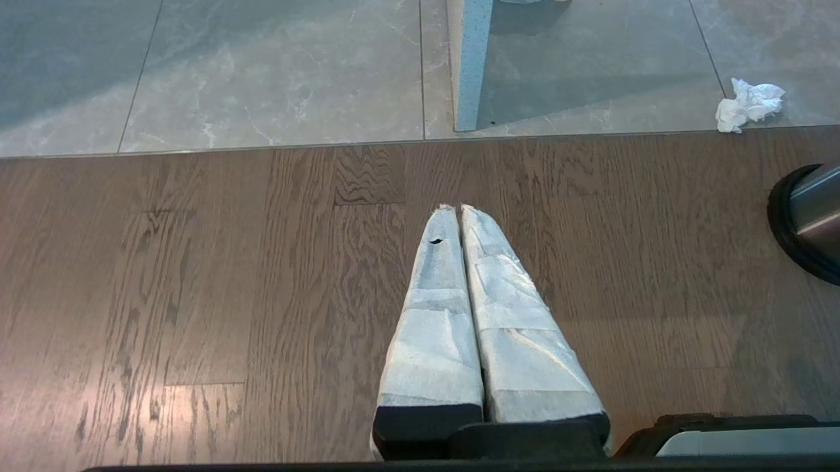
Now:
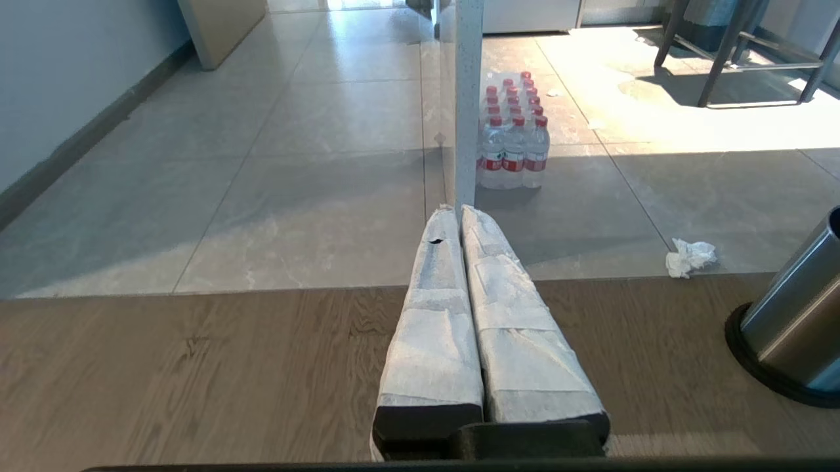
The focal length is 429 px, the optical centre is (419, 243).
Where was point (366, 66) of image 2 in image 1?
out of view
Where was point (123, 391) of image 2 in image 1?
[87, 273]
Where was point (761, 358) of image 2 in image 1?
[801, 232]
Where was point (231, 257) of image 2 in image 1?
[182, 104]
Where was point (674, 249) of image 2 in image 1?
[732, 94]
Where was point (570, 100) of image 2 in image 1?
out of view
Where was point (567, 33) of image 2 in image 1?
out of view
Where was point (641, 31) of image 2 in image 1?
out of view
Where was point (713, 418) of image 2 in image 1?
[732, 300]
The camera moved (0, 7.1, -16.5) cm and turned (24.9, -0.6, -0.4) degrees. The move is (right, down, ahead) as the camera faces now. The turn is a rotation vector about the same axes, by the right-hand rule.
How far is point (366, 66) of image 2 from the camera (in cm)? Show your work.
In image 1: out of view, so can't triangulate
Depth ~ 206.0 cm
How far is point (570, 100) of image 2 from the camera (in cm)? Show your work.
In image 1: out of view, so can't triangulate
Depth ~ 170.2 cm
